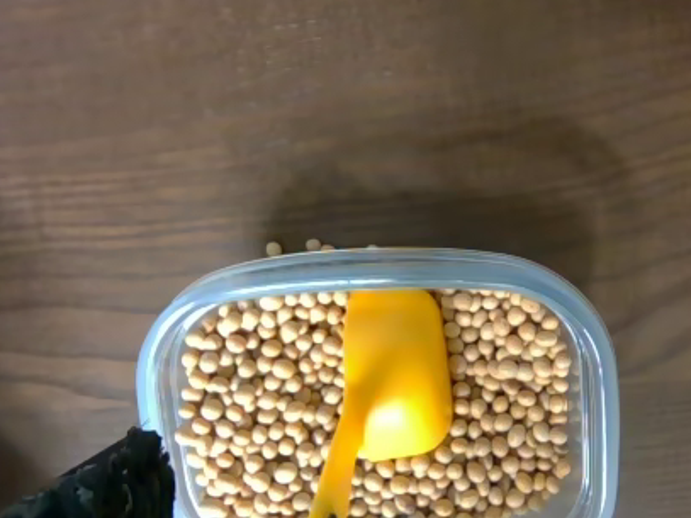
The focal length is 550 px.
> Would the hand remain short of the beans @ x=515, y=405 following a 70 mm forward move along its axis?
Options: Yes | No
Yes
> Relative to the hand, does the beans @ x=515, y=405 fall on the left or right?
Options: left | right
right
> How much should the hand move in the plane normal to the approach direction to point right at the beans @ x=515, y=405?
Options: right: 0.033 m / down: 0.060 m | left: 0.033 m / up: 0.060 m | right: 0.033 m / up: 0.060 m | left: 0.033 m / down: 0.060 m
right: 0.033 m / down: 0.060 m
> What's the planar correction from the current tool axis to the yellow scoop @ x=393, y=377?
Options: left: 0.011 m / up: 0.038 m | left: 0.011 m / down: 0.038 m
left: 0.011 m / down: 0.038 m
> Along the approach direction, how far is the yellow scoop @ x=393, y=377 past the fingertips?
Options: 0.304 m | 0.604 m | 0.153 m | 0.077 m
0.077 m
